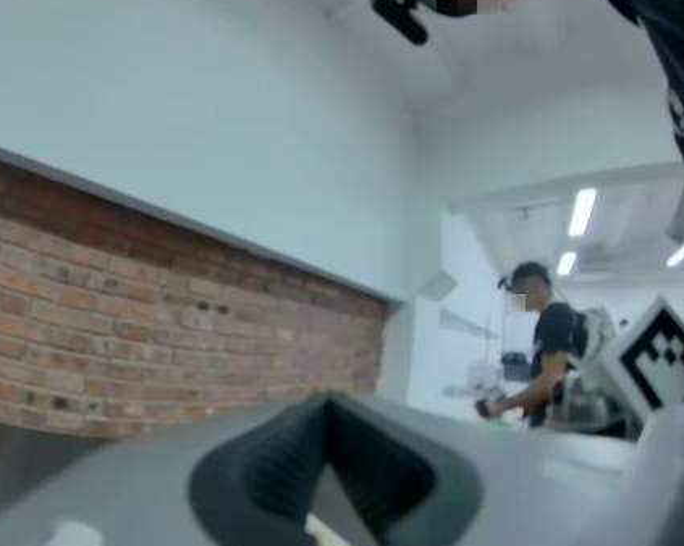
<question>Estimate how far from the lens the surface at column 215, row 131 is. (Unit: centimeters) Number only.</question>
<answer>63.0</answer>
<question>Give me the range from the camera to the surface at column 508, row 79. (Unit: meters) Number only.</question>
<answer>1.368</answer>
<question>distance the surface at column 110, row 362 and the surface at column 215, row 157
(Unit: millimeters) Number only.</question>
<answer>662</answer>
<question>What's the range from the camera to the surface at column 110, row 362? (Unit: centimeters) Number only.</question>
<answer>47.0</answer>
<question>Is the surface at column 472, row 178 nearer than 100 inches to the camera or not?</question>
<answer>Yep.</answer>
